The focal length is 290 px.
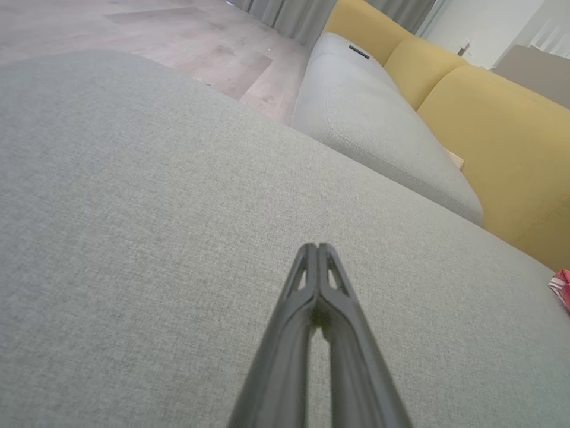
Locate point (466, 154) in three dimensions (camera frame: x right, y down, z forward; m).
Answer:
(0.679, -0.226, 1.024)

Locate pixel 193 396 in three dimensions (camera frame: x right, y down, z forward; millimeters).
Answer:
(-48, 97, 152)

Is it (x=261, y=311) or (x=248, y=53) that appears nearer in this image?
(x=261, y=311)

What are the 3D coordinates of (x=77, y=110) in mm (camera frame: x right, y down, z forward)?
(-182, -91, 273)

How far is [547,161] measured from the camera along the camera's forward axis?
0.702m

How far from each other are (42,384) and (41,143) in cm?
17.4

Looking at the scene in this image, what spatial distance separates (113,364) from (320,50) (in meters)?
2.011

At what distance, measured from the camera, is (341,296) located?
0.076m

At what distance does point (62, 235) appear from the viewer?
0.598ft

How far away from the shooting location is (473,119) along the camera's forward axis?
1.082 m

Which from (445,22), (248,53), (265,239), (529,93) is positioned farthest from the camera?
(445,22)

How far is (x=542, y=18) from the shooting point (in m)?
1.411

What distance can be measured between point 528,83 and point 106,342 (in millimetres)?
1846

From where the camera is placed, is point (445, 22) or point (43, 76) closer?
point (43, 76)

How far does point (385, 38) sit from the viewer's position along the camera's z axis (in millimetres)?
2476

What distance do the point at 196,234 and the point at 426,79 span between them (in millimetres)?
1832

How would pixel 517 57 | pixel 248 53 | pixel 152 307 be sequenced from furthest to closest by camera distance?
pixel 248 53 → pixel 517 57 → pixel 152 307

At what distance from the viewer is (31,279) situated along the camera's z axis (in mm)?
160

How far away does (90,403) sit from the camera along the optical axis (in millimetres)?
137

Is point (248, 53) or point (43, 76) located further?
point (248, 53)

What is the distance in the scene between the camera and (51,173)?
8.30 inches

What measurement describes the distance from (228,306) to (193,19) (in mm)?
2443

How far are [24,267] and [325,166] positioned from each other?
314 millimetres
